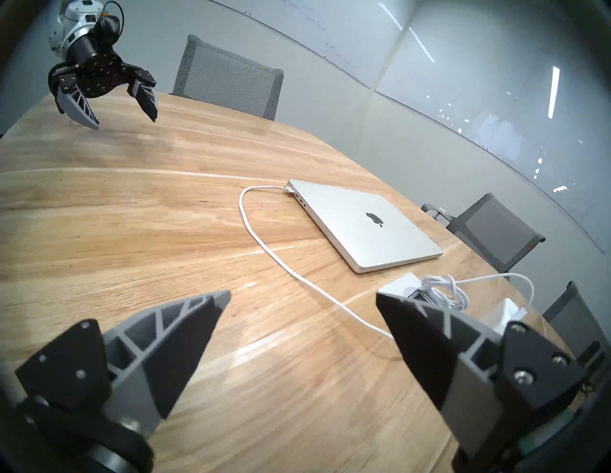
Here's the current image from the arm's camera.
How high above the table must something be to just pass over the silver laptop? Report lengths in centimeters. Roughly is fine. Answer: 2 centimeters.
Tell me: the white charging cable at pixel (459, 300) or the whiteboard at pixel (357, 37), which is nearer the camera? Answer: The white charging cable.
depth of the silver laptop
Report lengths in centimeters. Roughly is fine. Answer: 39 centimeters.
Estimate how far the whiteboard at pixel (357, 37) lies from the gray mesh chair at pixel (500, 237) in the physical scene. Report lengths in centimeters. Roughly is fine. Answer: 225 centimeters.
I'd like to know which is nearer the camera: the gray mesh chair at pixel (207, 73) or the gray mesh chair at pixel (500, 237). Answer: The gray mesh chair at pixel (207, 73).
